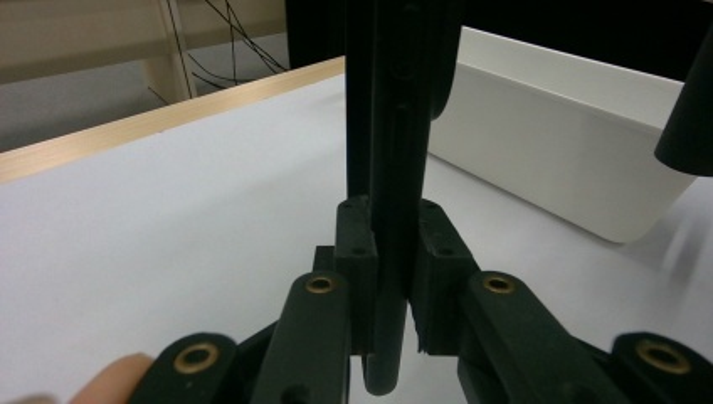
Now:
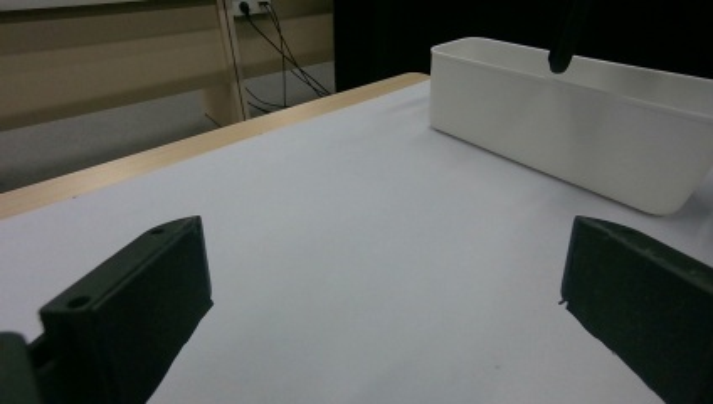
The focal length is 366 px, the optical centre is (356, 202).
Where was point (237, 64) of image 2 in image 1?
[179, 33]
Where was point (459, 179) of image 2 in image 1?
hidden
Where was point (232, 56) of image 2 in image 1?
[172, 23]
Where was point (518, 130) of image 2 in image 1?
[467, 136]
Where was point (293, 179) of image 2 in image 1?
[191, 196]
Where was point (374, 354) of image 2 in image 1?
out of view
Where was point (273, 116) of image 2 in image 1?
[187, 106]
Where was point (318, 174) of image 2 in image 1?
[224, 189]
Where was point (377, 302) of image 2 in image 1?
hidden
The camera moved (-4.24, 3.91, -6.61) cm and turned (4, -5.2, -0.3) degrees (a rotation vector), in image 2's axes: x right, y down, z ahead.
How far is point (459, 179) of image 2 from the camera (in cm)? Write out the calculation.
Same point in image 1: hidden, so can't triangulate
Estimated depth ≈ 37.3 cm
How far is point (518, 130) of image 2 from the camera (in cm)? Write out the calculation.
Same point in image 1: (467, 136)
Lens distortion: small
Corrected for the turn = (467, 136) rotated by (-4, 5.2, 0.3) degrees = (503, 161)
Shift in y = 161 − 130 = 31 px
Pixels from centre = 161 − 202 = -41 px
Depth = (focal length × move down − pixels from centre × move ahead) / shift = (366 × 3.91 − (-41) × (-6.61)) / 31 = (1431.06 − 271.01) / 31 = 1160.05 / 31 = 37.4 cm
